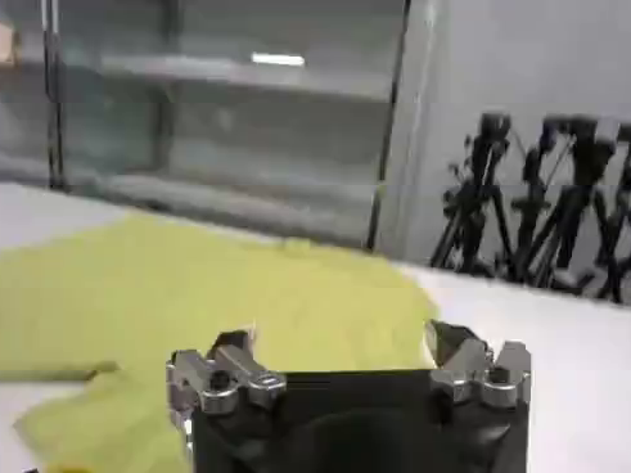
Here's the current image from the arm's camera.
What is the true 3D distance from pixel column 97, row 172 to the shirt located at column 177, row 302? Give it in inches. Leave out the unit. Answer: 44.4
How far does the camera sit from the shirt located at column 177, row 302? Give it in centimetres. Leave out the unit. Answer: 45.2
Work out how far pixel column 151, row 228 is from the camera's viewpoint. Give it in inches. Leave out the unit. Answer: 27.5
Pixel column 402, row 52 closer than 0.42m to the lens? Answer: No
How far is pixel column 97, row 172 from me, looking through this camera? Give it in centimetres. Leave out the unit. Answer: 139.4
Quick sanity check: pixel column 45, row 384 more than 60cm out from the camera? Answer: No
